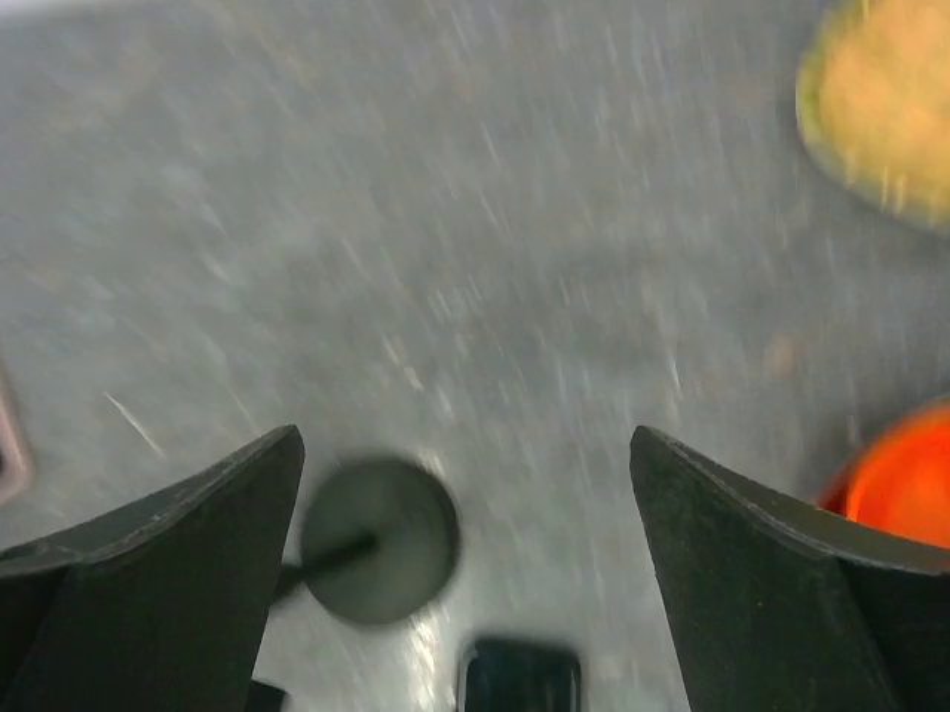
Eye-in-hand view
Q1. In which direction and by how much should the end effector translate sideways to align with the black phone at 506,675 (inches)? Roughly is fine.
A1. 1 in to the right

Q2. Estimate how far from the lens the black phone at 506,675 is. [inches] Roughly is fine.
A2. 14 in

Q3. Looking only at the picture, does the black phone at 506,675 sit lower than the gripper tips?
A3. yes

